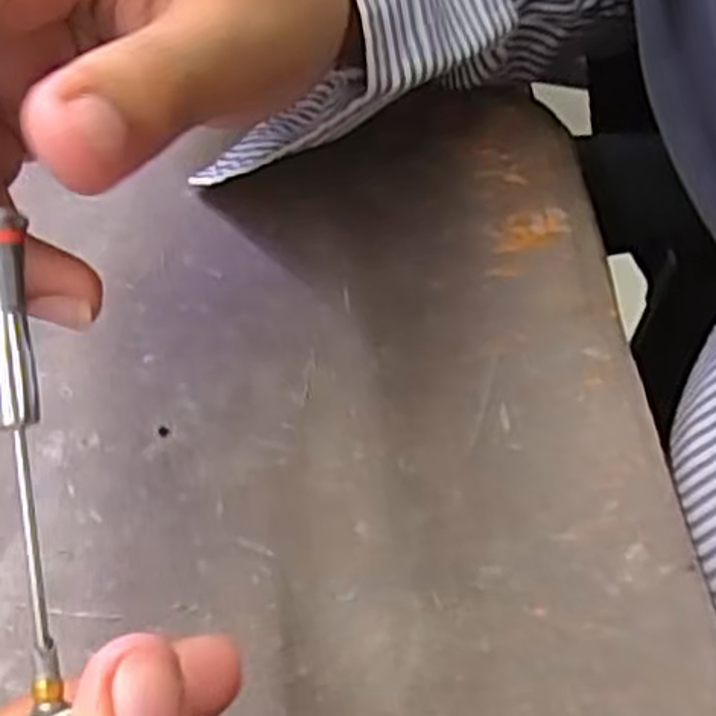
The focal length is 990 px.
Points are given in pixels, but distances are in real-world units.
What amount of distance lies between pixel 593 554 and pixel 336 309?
80 mm

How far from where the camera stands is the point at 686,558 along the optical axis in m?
0.229

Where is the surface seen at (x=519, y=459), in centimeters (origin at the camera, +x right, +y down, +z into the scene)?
(3.6, 2.2, 23.6)

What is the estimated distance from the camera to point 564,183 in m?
0.287

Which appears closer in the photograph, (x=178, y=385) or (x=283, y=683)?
(x=283, y=683)

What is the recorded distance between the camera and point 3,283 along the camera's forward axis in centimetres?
13.1

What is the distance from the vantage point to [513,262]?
26.8cm

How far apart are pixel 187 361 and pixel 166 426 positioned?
0.059 ft

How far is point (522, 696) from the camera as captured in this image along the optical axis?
0.681 feet

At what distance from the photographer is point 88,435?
22.1 centimetres

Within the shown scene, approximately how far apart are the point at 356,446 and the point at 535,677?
0.192 feet

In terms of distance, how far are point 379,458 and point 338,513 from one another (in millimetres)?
17

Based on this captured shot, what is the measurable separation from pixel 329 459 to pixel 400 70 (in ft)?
0.287

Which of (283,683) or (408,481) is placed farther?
(408,481)

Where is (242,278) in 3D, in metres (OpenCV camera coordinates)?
(-0.029, -0.020, 0.250)

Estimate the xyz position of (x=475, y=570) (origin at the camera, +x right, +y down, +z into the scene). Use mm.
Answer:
(24, 44, 220)

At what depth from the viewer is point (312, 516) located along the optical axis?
22.0cm

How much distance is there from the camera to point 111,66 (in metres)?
0.131

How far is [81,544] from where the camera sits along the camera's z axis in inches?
8.20

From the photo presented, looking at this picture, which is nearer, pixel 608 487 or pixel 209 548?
pixel 209 548
